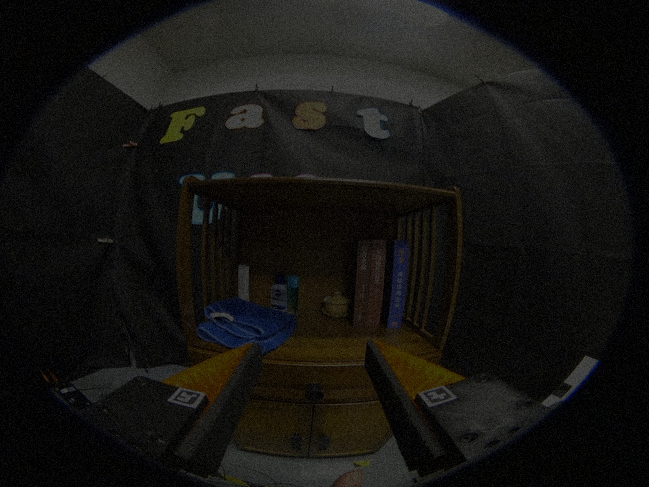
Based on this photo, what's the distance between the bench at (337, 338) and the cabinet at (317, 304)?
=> 248mm.
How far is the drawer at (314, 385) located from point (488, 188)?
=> 1091mm.
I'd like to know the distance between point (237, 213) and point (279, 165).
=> 491mm.
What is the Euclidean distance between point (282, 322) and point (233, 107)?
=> 1355mm.
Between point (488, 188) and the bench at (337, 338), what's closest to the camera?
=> The bench at (337, 338).
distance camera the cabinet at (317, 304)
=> 719mm.
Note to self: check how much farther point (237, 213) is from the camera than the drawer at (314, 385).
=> 341mm.
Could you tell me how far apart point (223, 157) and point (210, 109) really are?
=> 465mm.
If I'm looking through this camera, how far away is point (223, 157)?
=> 1004mm.
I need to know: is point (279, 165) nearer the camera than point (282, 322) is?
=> No.
